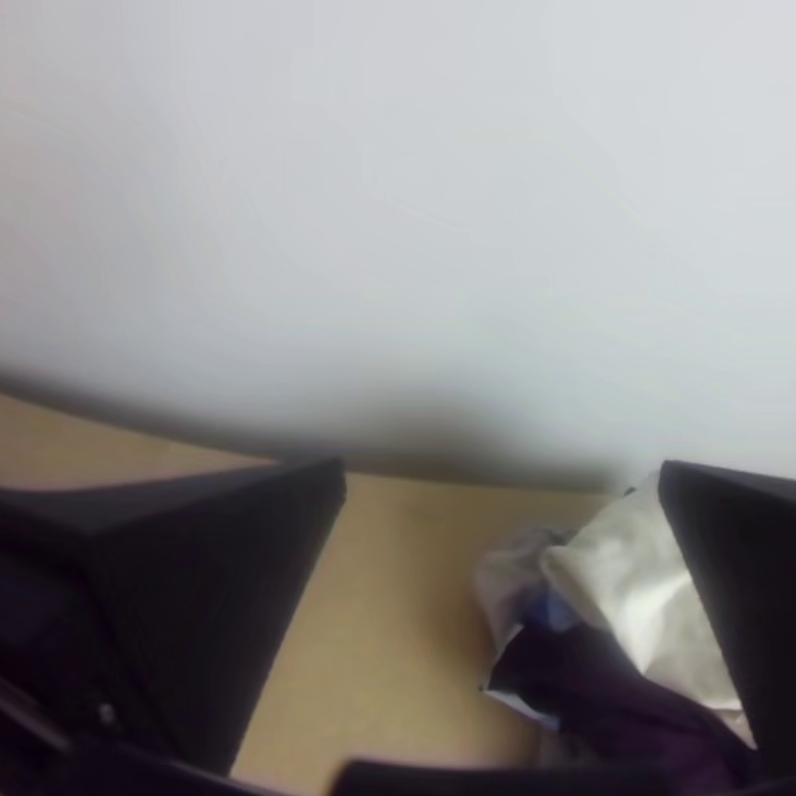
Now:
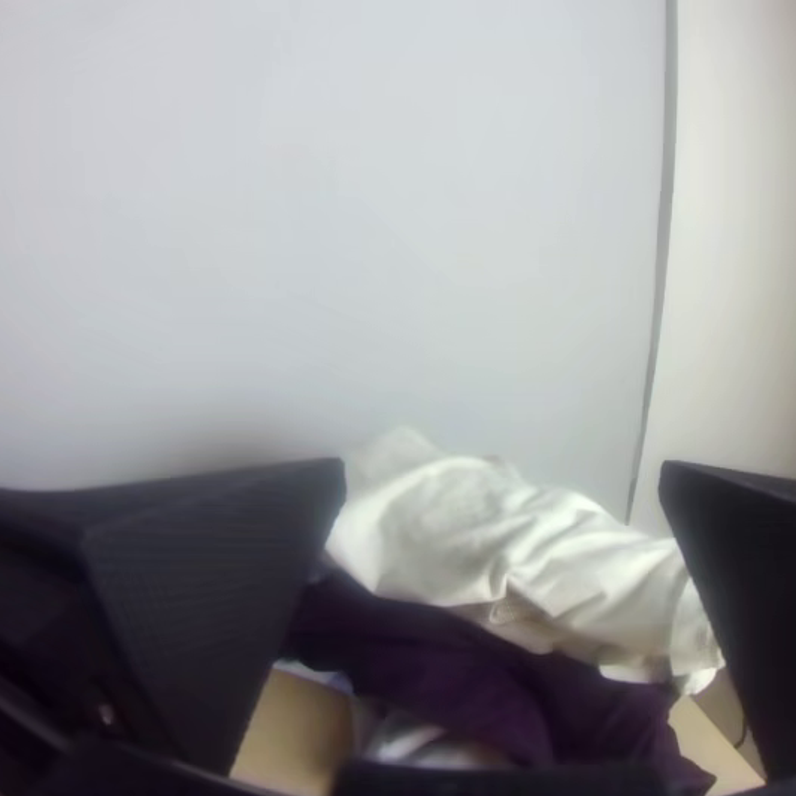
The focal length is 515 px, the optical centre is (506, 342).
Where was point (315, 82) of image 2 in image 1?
[647, 72]
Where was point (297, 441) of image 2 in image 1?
[516, 422]
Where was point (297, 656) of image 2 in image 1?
[516, 693]
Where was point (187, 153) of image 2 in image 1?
[486, 107]
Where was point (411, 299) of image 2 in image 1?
[679, 320]
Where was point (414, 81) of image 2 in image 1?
[746, 102]
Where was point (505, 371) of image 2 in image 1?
[734, 408]
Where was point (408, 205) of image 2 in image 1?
[707, 228]
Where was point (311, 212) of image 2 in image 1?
[609, 208]
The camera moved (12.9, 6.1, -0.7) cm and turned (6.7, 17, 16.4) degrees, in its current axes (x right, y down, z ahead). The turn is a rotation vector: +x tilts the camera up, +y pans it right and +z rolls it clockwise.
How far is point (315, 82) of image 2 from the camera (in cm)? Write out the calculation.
In image 1: (647, 72)
Lens distortion: too large to triangulate
Depth by eye ≈ 45.2 cm
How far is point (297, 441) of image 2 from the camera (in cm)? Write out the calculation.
In image 1: (516, 422)
Lens distortion: too large to triangulate
Depth by eye ≈ 58.8 cm
